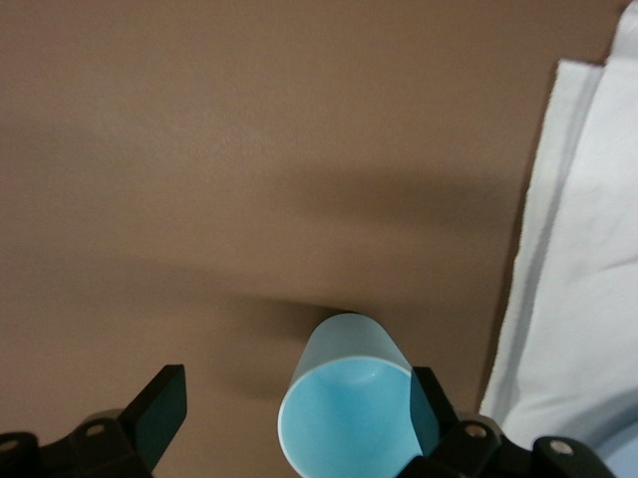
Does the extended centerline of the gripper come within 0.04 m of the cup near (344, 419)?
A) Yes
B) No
B)
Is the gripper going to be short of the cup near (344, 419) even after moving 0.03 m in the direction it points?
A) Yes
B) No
A)
